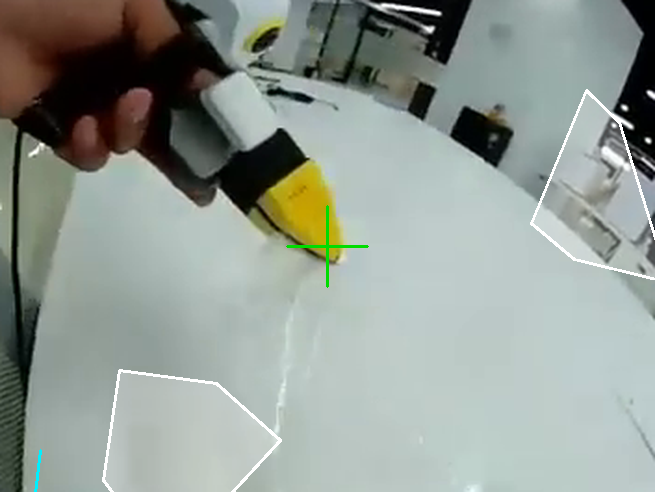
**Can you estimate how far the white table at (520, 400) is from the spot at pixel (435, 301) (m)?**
0.129 m

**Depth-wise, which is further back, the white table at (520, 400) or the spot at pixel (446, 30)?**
That would be the spot at pixel (446, 30).

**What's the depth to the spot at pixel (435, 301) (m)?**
It's 0.382 m away.

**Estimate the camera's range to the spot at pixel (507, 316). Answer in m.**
Maybe 0.419 m.

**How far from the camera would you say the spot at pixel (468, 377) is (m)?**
Maybe 0.301 m.

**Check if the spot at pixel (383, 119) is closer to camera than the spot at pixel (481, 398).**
no

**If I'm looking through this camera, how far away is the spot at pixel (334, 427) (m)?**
Its depth is about 0.216 m.

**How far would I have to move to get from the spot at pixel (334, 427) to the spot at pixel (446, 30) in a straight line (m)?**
The distance is about 2.871 m.

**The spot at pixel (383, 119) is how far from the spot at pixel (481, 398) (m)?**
Best guess: 1.135 m.

